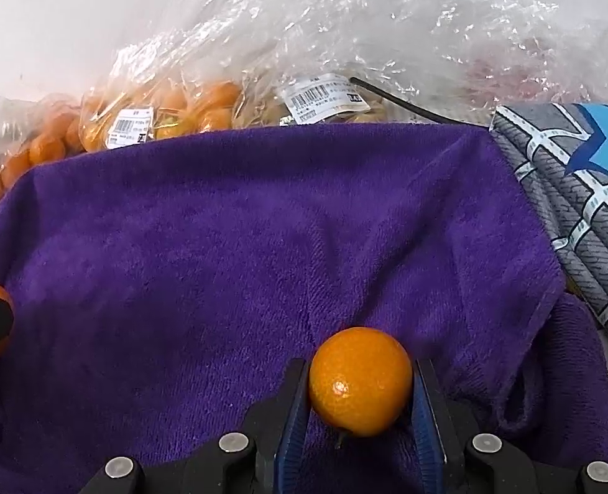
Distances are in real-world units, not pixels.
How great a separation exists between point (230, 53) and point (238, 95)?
4.8cm

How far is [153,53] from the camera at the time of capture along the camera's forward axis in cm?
31.4

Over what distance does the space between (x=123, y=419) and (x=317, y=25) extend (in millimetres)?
291

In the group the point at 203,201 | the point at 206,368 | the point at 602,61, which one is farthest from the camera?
the point at 602,61

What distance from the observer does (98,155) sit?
0.763 ft

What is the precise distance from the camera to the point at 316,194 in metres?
0.208

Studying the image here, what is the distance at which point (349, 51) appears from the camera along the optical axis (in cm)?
26.0

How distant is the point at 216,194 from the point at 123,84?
19.4 centimetres

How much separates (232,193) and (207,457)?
0.171 meters

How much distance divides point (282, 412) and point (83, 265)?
171 millimetres

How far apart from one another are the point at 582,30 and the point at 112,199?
0.417 meters

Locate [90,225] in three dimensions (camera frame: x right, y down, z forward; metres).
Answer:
(-0.144, -0.016, 0.228)

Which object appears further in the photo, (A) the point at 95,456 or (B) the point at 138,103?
(B) the point at 138,103

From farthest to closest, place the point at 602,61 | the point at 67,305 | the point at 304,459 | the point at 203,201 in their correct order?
the point at 602,61 → the point at 203,201 → the point at 67,305 → the point at 304,459

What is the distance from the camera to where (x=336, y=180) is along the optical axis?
208 mm

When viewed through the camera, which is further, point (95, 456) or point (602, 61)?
point (602, 61)

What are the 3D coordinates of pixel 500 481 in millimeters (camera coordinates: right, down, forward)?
(37, 46, 57)

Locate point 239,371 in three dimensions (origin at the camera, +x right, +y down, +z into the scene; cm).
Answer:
(-2.6, 4.7, 14.0)

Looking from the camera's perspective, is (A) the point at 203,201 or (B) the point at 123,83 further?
(B) the point at 123,83

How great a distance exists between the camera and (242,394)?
0.133 m

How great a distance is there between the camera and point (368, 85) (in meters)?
0.243

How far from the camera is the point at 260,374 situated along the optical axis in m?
0.138

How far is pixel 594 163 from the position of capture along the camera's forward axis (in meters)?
0.130
